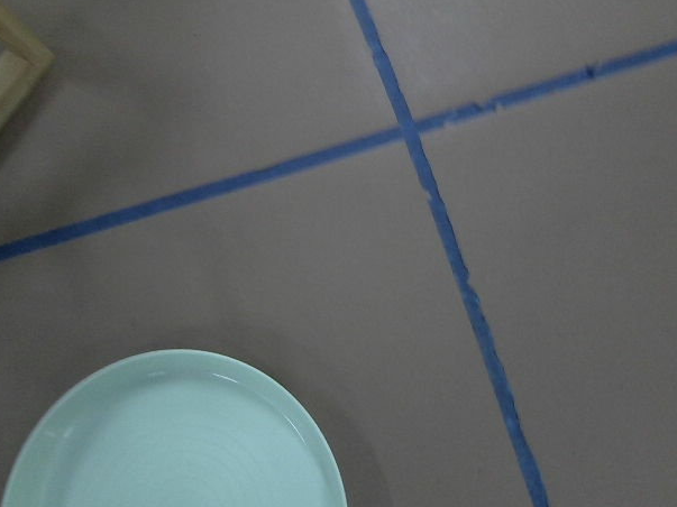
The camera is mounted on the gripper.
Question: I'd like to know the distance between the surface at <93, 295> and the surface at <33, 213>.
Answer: 2.7 inches

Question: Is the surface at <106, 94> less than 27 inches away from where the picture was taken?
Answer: yes

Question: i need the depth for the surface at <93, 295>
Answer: 13.1 inches

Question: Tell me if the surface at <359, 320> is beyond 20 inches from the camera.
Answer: no

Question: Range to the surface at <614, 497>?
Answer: 12.0 inches

